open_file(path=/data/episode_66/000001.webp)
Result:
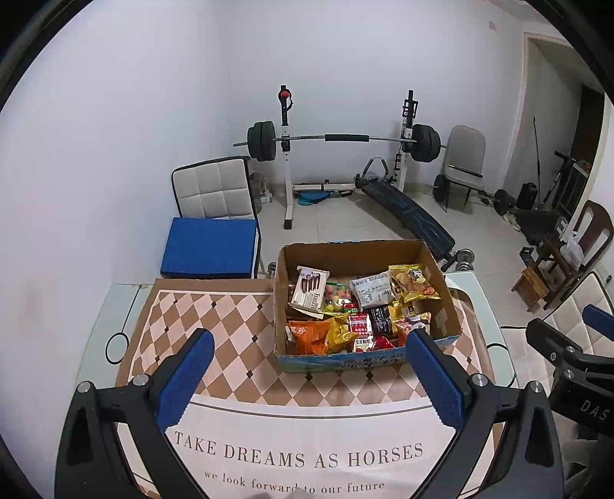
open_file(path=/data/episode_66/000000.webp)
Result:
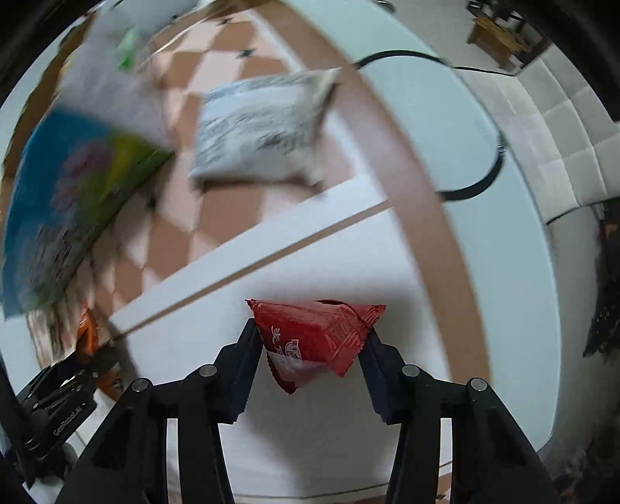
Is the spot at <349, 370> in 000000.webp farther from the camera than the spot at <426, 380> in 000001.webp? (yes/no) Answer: yes
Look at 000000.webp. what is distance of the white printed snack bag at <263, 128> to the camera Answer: 0.117 meters
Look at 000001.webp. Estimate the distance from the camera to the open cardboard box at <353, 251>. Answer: 0.533 meters
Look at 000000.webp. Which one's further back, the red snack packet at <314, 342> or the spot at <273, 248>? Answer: the spot at <273, 248>
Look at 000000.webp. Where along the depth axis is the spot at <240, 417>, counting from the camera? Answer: 0.159 meters
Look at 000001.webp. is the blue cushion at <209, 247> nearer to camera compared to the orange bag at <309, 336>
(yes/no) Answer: no
